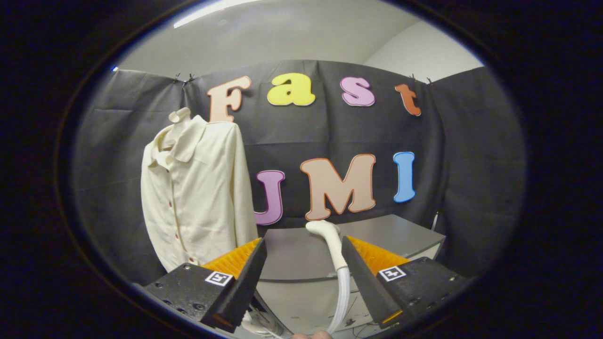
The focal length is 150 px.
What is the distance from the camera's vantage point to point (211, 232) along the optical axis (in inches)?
10.97

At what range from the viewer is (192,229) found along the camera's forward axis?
275 millimetres

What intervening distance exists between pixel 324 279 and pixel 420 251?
24.5cm

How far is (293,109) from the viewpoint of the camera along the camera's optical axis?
650mm

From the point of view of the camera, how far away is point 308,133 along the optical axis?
0.656 metres

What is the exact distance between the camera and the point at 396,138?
69.1cm

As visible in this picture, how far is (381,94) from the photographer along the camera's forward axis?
682 mm

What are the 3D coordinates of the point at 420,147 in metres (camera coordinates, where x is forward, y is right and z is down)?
(0.705, 0.675, -0.193)

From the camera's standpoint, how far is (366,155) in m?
0.679

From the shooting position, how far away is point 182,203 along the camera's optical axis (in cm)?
28.0

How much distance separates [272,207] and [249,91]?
0.666 metres

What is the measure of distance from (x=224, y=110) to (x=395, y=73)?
1133 mm

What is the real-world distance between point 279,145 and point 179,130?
0.416 meters

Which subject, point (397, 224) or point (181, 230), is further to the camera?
point (397, 224)

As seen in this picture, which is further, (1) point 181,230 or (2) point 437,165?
(2) point 437,165

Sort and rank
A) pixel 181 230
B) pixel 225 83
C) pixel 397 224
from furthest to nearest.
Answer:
pixel 225 83 > pixel 397 224 > pixel 181 230

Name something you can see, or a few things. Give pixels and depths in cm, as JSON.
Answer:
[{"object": "cream shirt", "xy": [198, 188], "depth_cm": 28.6}, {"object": "grey worktop", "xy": [301, 256], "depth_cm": 33.6}]

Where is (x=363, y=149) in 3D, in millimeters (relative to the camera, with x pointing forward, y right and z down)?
(678, 275, -139)
